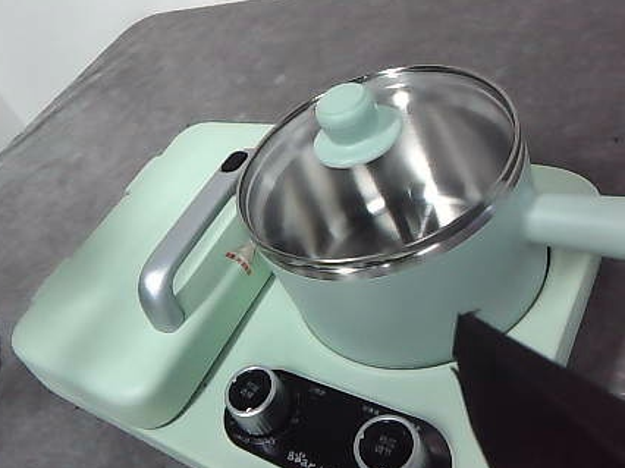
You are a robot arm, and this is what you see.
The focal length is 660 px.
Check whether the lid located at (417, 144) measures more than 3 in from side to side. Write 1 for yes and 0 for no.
1
